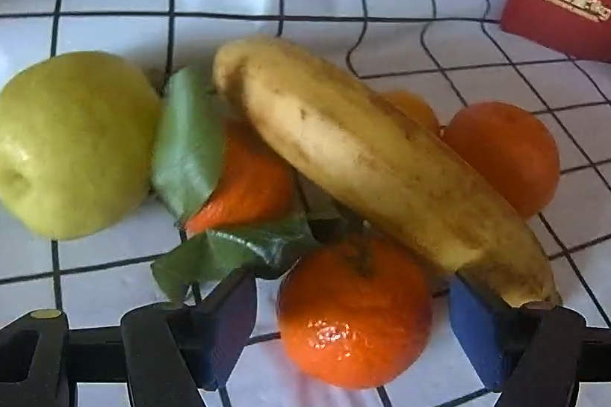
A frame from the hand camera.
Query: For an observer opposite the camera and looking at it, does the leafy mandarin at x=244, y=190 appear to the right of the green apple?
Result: no
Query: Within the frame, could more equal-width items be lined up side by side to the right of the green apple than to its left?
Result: yes
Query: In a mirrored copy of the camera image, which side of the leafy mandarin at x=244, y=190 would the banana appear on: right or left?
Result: left
